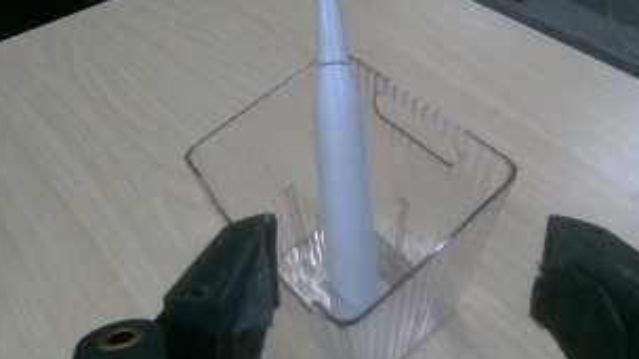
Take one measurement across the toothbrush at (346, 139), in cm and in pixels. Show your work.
True size ≈ 2.2 cm
Edges: (316, 142), (364, 138)
Size in pixels = √((364 - 316)² + (142 - 138)²) = 48 px
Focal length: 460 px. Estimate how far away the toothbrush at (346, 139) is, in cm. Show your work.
Depth = focal length × true size / size in pixels = 460 × 2.2 / 48 = 21.1 cm
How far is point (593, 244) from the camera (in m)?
0.083
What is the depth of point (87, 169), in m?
0.333
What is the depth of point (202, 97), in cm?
37.8
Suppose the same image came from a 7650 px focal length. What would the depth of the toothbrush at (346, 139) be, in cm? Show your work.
Depth = focal length × true size / size in pixels = 7650 × 2.2 / 48 = 350.6 cm
